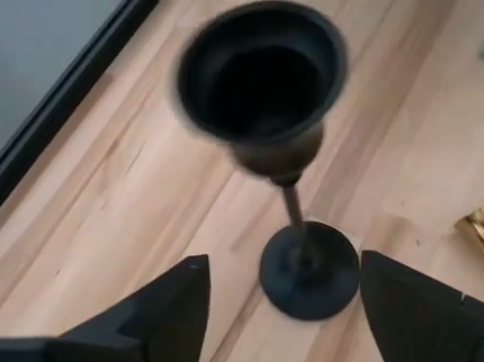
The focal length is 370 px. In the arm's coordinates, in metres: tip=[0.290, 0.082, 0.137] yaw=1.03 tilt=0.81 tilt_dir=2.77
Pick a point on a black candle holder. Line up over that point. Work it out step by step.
Black candle holder: pixel (241, 100)
Where the gripper would land: (311, 329)
Error right in the picture: about -0.005 m
Error up in the picture: about 0.027 m
Picture right, in the arm's axes = (cos(yaw), sin(yaw)) = (cos(1.03), sin(1.03)) = (0.515, 0.857)
Picture up, in the arm's axes = (-sin(yaw), cos(yaw)) = (-0.857, 0.515)
Move = error right * picture right + error up * picture up = -0.005 * (0.515, 0.857) + 0.027 * (-0.857, 0.515) = (-0.026, 0.010) m
New position = tip + move = (0.290, 0.082) + (-0.026, 0.010) = (0.264, 0.092) m
Length of the move = sqrt((-0.026)^2 + 0.010^2) = 0.028 m
Lined up to begin with (within 0.02 m)? 0.028 >= 0.02, so no
